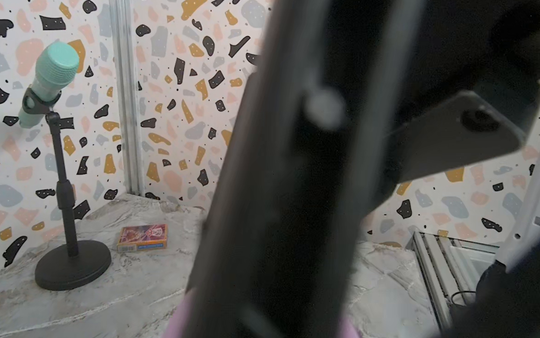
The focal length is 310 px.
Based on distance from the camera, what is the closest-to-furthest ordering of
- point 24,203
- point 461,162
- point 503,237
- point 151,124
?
point 461,162
point 24,203
point 503,237
point 151,124

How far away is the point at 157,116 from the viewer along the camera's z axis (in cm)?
79.9

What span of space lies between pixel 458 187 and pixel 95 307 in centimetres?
72.6

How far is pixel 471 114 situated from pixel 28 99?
55.6 centimetres

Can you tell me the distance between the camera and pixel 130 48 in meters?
0.74

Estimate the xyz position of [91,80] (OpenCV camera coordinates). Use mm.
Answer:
(-406, -188, 677)

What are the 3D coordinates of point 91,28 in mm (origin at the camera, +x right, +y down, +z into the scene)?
(-396, -290, 654)

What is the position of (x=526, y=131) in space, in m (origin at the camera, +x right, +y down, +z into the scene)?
(0.060, -0.008, 0.074)

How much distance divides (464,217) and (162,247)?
652 mm

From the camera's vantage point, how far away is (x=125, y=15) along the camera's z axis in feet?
2.33

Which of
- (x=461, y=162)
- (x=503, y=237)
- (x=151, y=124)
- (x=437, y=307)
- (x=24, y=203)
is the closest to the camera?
(x=461, y=162)

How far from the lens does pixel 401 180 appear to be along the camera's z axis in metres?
0.12

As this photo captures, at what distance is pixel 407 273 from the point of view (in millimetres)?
599

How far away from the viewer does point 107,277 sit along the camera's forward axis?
52.4 cm

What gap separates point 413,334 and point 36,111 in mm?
642

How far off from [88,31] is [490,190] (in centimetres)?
92.4

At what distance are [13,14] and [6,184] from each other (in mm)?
275

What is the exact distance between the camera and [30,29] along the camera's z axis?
52.8 centimetres

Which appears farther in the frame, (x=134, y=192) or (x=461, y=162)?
(x=134, y=192)

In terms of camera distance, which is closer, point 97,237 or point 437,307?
point 437,307

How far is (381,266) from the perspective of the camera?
612 millimetres

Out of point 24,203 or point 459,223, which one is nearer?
point 24,203

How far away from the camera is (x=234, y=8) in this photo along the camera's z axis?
0.68 m
